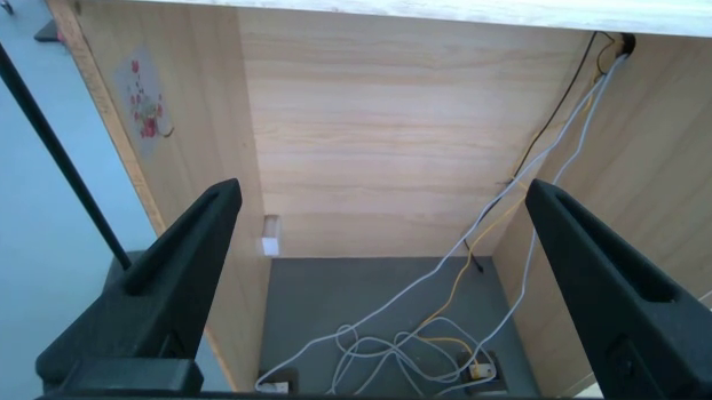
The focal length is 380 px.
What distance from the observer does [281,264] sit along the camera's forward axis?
4.054 feet

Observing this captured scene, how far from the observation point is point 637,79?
0.761 meters

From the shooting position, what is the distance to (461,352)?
3.624 ft

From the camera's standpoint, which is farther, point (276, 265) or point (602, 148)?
point (276, 265)

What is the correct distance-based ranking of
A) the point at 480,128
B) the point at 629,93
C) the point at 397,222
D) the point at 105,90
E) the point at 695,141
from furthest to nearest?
1. the point at 397,222
2. the point at 480,128
3. the point at 629,93
4. the point at 695,141
5. the point at 105,90

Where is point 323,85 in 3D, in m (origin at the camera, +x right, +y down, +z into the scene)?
(-0.070, -0.245, 0.832)

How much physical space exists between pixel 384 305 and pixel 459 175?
1.493 feet

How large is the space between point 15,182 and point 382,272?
1367 mm

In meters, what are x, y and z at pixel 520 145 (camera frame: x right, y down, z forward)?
(0.423, -0.138, 0.995)

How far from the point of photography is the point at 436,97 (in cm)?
87.8

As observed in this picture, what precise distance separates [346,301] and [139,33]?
3.246 ft

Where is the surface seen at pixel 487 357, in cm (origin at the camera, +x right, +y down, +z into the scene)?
(37.8, 45.6, 110.3)

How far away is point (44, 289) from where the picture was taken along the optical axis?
3.798ft

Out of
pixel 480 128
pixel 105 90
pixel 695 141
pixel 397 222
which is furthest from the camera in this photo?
pixel 397 222

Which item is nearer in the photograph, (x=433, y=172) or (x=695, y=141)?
(x=695, y=141)

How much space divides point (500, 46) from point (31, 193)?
1592 millimetres

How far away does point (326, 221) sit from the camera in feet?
3.747

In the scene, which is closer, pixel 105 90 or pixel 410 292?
pixel 105 90

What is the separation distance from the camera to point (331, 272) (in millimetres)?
1234

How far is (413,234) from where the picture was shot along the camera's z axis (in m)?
1.222

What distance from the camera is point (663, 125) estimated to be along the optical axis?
706 millimetres

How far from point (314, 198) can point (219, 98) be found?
20.90 inches

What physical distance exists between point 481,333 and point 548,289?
0.243 meters
